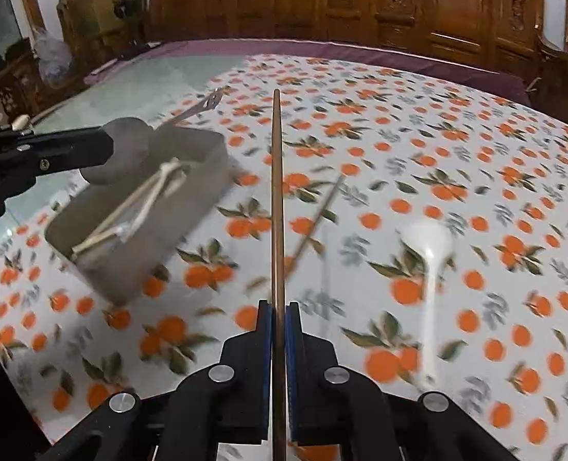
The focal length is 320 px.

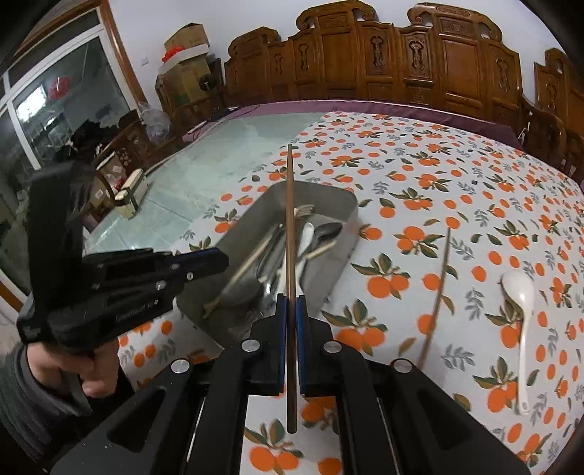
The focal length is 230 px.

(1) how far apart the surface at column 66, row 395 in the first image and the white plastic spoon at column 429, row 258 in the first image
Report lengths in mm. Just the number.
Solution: 343
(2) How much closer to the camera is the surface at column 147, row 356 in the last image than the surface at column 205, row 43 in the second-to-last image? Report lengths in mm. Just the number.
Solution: 1172
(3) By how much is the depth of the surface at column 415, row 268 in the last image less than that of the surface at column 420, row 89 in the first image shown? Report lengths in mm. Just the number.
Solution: 295
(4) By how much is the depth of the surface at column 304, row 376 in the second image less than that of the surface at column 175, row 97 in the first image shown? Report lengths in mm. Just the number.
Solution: 516
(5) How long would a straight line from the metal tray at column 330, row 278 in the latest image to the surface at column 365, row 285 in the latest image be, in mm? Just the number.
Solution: 39
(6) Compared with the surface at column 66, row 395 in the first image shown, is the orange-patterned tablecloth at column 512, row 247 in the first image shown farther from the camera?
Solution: yes
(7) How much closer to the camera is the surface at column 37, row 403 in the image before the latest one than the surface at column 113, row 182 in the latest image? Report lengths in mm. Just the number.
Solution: 914
